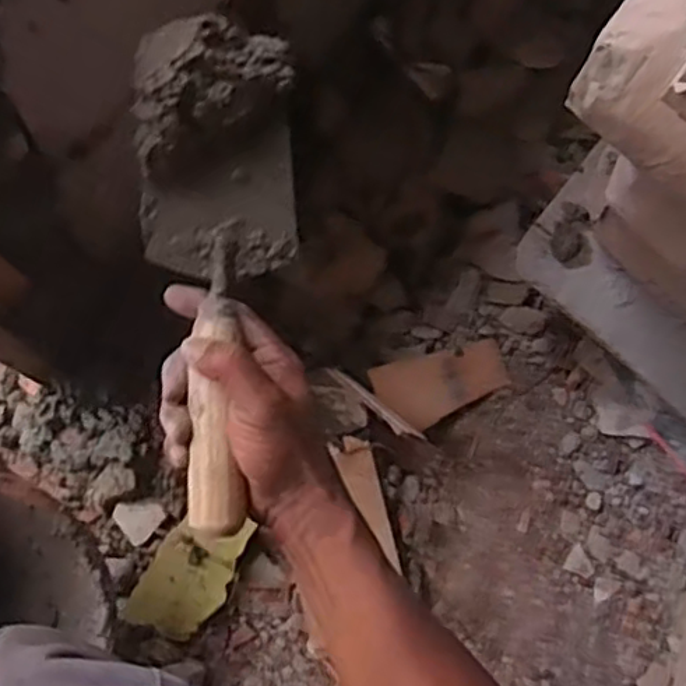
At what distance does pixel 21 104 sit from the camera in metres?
0.61

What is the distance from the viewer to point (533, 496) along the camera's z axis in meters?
0.79

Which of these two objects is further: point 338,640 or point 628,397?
point 628,397

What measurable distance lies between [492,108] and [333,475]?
56.3 centimetres

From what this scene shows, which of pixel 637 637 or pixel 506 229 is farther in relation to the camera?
pixel 506 229

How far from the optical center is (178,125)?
1.544 ft

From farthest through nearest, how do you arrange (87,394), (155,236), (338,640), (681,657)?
(87,394) > (681,657) > (155,236) > (338,640)

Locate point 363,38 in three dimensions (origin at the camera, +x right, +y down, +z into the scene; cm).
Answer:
(2.4, -33.7, 88.8)

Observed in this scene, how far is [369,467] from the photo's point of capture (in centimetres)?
77.8

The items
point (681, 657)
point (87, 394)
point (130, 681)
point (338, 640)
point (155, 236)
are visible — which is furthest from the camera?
point (87, 394)

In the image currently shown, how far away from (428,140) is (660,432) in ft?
1.31

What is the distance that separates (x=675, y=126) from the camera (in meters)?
0.44

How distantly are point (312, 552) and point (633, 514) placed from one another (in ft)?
1.48

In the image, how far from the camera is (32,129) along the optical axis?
0.63 m

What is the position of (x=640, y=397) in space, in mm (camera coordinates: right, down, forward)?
(294, 54, 765)

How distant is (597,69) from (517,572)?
1.643 feet

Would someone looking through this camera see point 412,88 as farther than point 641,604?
Yes

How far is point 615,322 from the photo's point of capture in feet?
2.35

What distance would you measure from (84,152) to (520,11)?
512mm

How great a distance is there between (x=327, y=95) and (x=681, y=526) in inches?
23.37

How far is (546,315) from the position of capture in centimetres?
81.5

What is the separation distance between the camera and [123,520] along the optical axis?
795mm

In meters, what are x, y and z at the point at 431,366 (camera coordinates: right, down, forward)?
(0.090, 0.024, 0.806)
